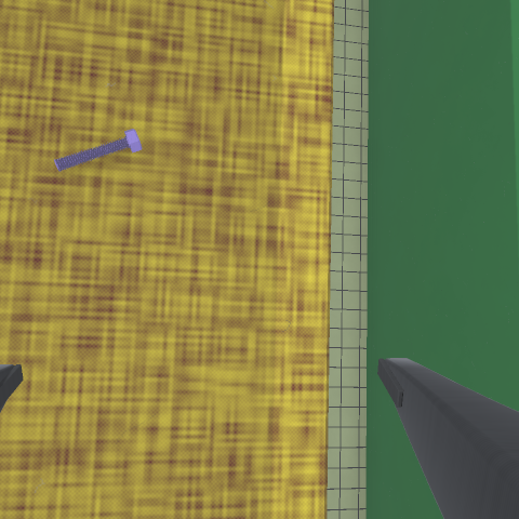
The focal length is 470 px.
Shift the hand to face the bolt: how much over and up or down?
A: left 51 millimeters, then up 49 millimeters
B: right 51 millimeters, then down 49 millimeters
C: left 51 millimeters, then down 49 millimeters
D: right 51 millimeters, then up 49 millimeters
A
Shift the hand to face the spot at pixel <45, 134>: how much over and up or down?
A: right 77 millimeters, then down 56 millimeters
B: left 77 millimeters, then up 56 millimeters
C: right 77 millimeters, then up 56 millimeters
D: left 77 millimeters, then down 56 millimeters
B
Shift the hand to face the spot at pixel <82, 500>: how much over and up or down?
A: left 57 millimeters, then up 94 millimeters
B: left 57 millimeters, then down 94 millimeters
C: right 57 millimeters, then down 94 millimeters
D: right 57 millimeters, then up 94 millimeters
B
